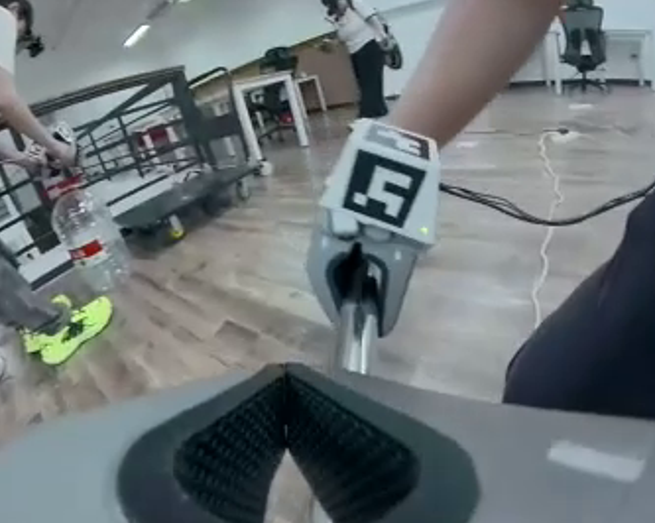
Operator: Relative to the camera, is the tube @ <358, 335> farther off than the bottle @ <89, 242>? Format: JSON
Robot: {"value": false}
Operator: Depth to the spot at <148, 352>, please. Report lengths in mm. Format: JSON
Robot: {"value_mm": 760}
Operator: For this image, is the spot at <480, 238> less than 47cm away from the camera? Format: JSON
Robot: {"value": false}
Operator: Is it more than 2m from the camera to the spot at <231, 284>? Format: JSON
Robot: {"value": false}
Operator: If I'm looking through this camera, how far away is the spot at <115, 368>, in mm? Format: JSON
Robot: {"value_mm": 714}
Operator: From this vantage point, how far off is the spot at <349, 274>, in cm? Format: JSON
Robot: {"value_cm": 32.7}
